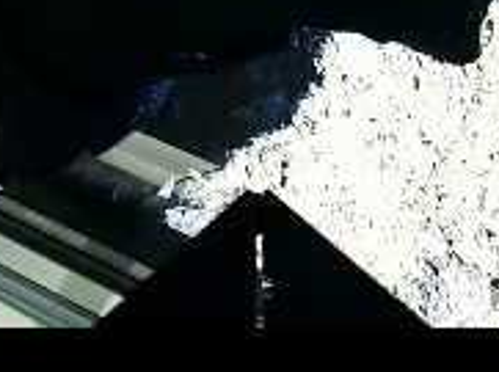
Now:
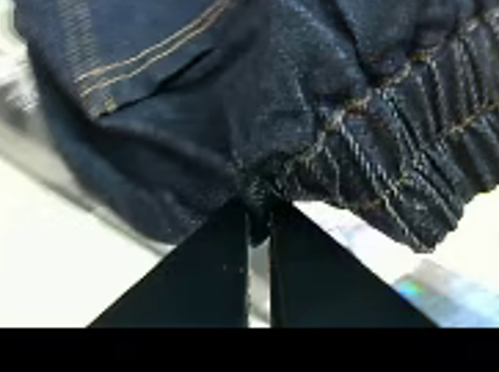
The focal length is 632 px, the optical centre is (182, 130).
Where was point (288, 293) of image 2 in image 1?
on the gripper
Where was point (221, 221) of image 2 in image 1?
on the gripper
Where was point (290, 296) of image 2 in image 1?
on the gripper
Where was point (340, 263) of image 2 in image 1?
on the gripper
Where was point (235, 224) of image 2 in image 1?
on the gripper
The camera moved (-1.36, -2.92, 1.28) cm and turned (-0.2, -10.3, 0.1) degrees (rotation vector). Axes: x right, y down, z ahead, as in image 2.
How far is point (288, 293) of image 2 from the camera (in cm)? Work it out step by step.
In image 1: it moves with the camera, so can't triangulate
Estimated depth ≈ 11.4 cm
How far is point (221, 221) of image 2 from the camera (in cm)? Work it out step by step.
In image 1: it moves with the camera, so can't triangulate
Estimated depth ≈ 14.1 cm
